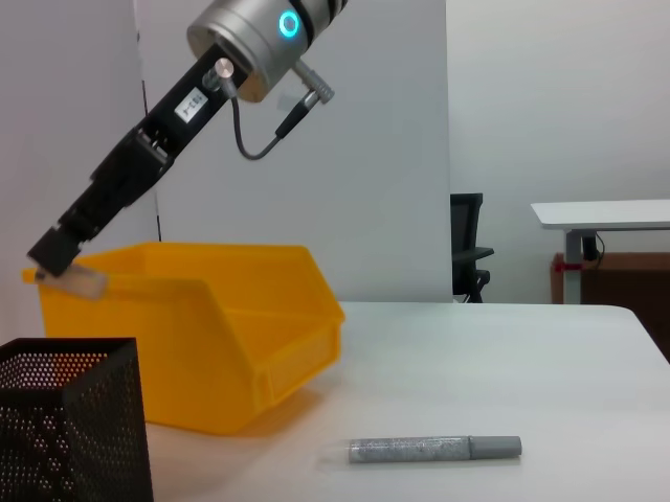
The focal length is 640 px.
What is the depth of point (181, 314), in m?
0.445
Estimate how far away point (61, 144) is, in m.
0.689
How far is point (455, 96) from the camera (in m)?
2.582
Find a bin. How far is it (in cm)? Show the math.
Location: (266, 329)
Edge pixels: (47, 335), (338, 342)
Span in the image = √((338 - 47)² + (342 - 335)²) = 291 px
True span ≈ 23.1 cm
Distance = focal length · true span / span in the image = 640 · 23.1 / 291 = 50.8 cm
